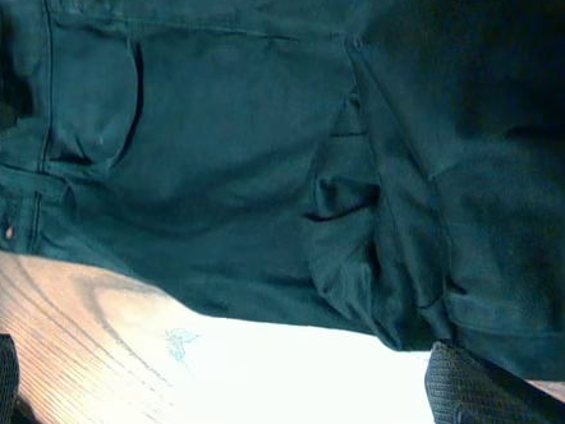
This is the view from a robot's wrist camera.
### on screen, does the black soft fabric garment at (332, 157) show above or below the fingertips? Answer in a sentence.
The black soft fabric garment at (332, 157) appears above the fingertips in the 2D image.

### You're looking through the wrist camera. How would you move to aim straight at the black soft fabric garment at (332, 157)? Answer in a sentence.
The gripper is lined up with the black soft fabric garment once it moves 60 millimeters right and 7 millimeters up.

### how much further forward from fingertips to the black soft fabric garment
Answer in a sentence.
Only counting the approach direction, the black soft fabric garment is forward of the fingertip plane by 151 millimeters.

